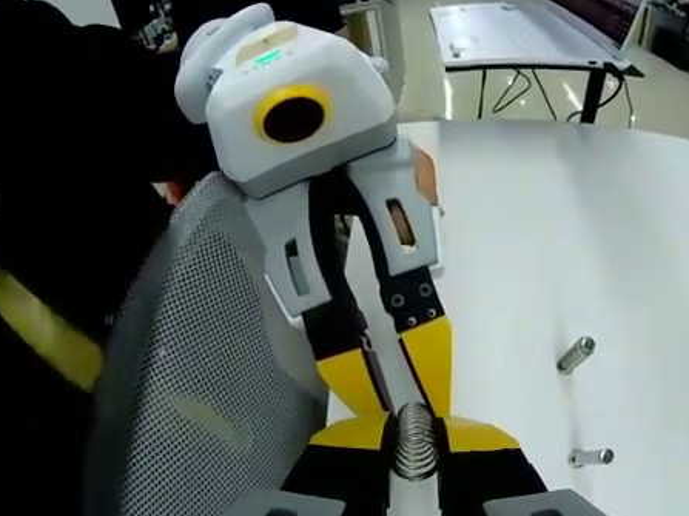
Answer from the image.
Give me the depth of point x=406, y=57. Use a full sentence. Looking through the camera, point x=406, y=57 is about 2.609 m away.
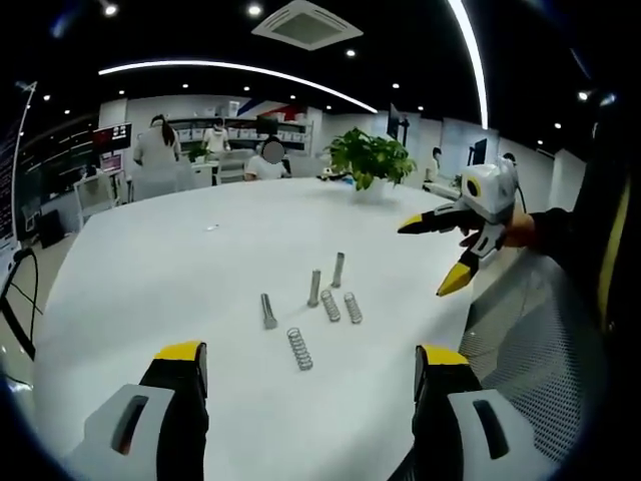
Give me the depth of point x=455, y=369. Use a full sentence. Looking through the camera, point x=455, y=369 is about 0.072 m away.
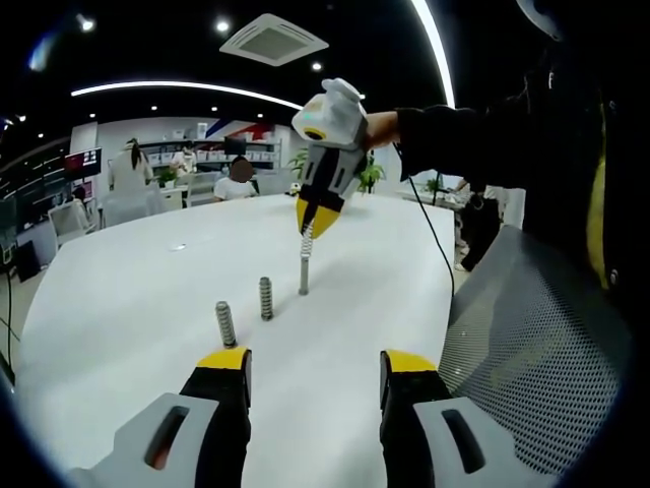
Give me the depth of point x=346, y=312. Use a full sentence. Looking through the camera, point x=346, y=312 is about 0.295 m away.
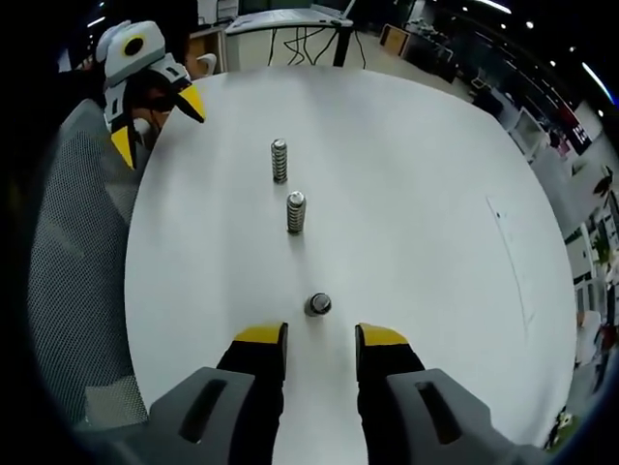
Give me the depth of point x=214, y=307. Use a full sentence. Looking through the camera, point x=214, y=307 is about 0.169 m away.
